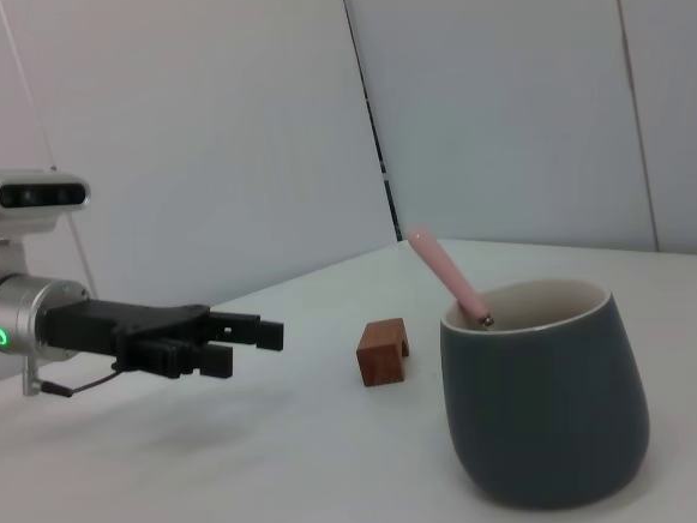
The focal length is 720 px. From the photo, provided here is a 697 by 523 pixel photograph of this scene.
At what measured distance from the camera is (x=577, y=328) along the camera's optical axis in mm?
309

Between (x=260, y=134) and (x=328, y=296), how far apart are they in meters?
0.250

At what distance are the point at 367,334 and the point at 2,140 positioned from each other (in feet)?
1.707

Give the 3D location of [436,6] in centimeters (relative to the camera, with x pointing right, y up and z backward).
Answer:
(10.0, 29.1, -83.3)

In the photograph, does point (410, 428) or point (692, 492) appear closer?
point (692, 492)

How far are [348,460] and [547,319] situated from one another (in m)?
0.144

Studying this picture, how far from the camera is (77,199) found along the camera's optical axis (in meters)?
0.512

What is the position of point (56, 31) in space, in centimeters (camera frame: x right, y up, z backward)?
(-33.1, 26.1, -83.3)

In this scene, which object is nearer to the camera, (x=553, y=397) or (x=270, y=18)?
(x=553, y=397)

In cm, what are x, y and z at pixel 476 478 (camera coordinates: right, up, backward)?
(6.1, -10.3, -34.6)

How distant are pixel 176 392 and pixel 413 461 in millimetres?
277

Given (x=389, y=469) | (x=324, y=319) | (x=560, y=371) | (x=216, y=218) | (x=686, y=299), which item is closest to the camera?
(x=560, y=371)

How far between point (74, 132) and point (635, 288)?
24.80 inches

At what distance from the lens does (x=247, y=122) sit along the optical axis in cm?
92.6

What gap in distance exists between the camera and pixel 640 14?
635 mm

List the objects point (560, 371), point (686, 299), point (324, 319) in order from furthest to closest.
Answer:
1. point (324, 319)
2. point (686, 299)
3. point (560, 371)

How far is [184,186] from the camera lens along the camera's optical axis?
0.904 m

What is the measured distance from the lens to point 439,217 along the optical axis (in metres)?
0.955

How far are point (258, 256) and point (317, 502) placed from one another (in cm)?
58.6

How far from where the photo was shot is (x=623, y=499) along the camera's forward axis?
328 millimetres

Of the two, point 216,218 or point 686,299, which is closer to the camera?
point 686,299

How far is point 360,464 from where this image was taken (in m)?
0.416

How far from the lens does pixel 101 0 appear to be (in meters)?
0.847
